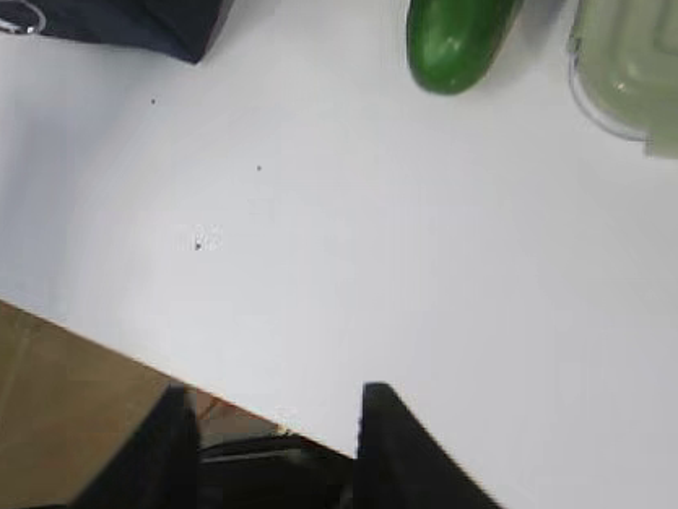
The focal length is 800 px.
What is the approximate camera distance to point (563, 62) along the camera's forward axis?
34.8 centimetres

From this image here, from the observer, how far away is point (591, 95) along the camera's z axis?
293mm

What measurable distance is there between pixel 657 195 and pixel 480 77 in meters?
0.085

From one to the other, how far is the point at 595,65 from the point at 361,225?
0.120 meters

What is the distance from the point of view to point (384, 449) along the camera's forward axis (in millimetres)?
98

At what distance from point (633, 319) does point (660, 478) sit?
0.196 feet

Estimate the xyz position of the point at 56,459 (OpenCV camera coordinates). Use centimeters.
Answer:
(-48.0, 34.8, 132.0)

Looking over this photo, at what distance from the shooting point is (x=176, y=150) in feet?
1.330

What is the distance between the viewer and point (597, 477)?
0.312 m

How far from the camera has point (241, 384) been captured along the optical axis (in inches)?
14.52

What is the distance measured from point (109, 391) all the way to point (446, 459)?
129.0 centimetres

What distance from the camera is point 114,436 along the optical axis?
1291 mm

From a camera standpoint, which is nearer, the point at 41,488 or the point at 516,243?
the point at 516,243

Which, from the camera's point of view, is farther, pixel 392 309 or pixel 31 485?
pixel 31 485

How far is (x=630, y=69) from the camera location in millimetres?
285

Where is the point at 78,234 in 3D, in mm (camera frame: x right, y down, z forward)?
(-138, -10, 414)

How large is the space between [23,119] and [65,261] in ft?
0.291

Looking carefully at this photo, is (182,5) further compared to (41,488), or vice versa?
(41,488)

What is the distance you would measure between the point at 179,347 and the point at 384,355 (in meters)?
0.103

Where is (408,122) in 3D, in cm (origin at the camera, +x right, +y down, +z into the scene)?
(3.1, -6.0, 36.6)

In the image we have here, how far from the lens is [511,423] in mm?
326
